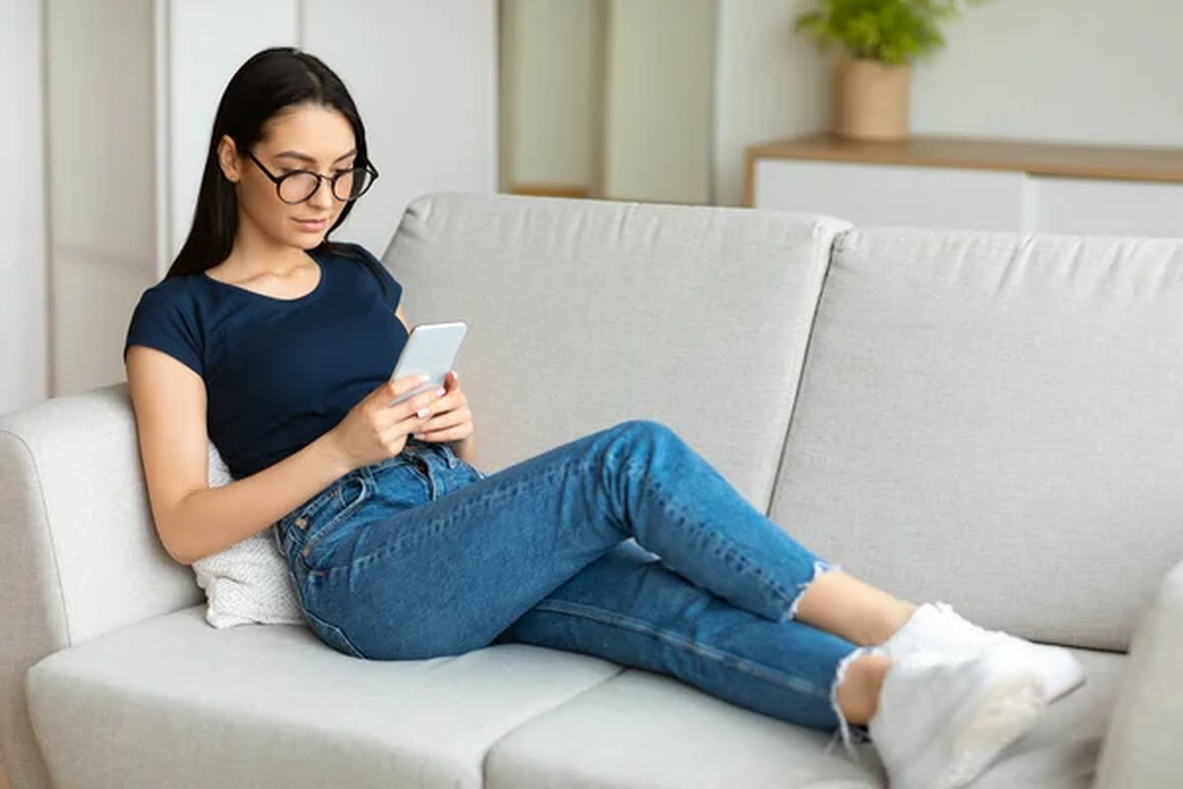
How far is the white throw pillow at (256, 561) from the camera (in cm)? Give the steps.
Opposite edges: (210, 444), (261, 624)
Real size ≈ 23.4 cm
Apparent size = √((261 - 210)² + (624 - 444)²) = 187 px
Focal length ≈ 1850 px
Distance = focal length · real size / apparent size = 1850 · 23.4 / 187 = 231.5 cm
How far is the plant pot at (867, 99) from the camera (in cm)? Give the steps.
Opposite edges: (873, 60), (873, 141)
Real size ≈ 19.5 cm
Apparent size = 141 - 60 = 81 px
Distance = focal length · real size / apparent size = 1850 · 19.5 / 81 = 445.4 cm
